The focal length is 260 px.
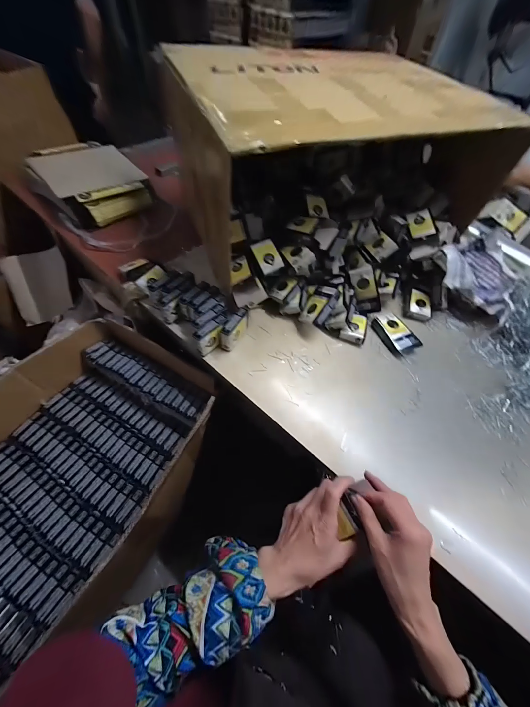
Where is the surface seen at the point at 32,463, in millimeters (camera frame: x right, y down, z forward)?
(-477, 226, 540)

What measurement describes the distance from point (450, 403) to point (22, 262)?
135.5 cm

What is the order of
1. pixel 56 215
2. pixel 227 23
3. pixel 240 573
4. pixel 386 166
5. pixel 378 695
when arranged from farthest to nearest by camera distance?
1. pixel 227 23
2. pixel 56 215
3. pixel 386 166
4. pixel 378 695
5. pixel 240 573

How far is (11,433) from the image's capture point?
567 mm

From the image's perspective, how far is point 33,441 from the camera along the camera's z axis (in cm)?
56.2

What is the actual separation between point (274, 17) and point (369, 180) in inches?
25.56

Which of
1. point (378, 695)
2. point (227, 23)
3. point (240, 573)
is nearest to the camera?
point (240, 573)

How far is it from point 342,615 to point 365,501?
29.0 cm

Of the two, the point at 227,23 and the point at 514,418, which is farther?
the point at 227,23

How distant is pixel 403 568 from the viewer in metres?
0.281

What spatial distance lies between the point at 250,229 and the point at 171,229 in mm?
340

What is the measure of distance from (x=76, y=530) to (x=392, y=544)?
0.536m

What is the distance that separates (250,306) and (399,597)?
46.5 centimetres

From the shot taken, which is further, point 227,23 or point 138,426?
point 227,23

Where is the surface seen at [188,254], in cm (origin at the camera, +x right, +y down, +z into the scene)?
(-20.0, -26.1, 69.4)

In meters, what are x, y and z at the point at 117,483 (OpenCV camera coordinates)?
(-0.297, 0.262, 0.532)

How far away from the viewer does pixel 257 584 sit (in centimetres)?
29.8

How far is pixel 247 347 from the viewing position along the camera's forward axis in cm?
53.1

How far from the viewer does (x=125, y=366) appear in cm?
60.7

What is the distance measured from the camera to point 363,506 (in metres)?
0.333

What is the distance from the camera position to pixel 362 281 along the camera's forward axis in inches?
21.85

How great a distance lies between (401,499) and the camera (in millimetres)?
334

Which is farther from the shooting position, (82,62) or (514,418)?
(82,62)
